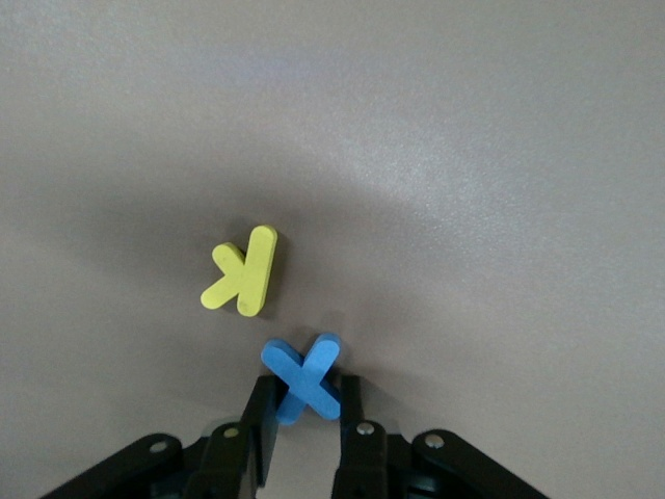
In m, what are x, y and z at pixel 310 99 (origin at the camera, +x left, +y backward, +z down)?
(0.008, -0.137, -0.052)

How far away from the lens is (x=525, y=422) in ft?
0.499

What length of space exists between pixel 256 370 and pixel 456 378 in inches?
2.95

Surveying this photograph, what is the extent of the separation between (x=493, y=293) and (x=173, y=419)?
0.423 ft

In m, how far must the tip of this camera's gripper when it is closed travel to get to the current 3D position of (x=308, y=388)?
0.024

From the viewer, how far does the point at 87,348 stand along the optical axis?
0.149 meters

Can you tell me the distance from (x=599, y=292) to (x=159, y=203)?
0.162m

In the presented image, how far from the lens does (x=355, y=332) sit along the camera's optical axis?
0.148 metres

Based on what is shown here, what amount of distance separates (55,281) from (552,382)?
0.188 meters

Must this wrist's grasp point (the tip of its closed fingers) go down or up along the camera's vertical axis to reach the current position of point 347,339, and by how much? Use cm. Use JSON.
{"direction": "up", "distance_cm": 2.7}

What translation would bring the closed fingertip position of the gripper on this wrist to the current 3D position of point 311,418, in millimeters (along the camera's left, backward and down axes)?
(-2, 12, 4)

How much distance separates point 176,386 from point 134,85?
10.9 cm

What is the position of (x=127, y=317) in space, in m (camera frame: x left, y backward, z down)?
(0.077, -0.147, 0.025)

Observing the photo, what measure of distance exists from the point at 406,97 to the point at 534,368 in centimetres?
10.9

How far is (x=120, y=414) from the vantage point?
15.2 centimetres

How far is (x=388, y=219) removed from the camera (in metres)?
0.143

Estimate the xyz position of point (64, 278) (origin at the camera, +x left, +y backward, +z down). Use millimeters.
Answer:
(99, -146, 10)

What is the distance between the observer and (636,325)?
0.483ft

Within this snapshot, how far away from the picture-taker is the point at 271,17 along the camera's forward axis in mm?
134

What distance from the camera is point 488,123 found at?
13.8cm

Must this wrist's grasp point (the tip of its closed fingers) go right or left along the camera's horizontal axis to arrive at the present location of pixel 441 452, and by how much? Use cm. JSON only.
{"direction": "right", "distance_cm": 3.8}

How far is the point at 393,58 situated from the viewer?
0.445 ft
